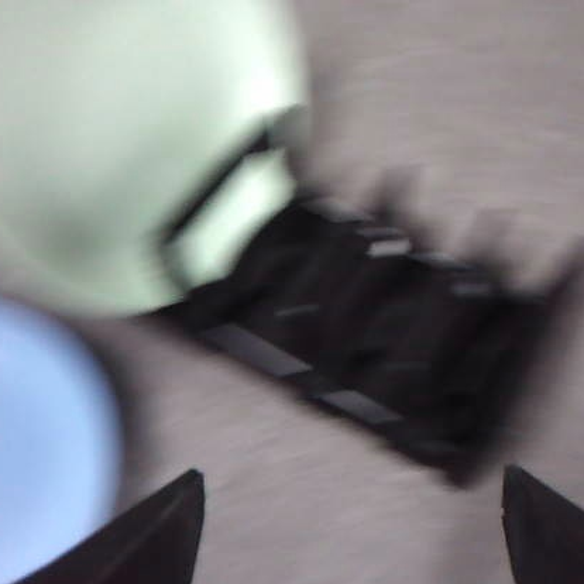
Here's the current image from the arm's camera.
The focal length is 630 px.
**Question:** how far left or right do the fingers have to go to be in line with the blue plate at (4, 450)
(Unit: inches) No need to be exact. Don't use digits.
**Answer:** Left seven inches.

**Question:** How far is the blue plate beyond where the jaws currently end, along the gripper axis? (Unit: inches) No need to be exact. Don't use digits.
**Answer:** Seven inches.

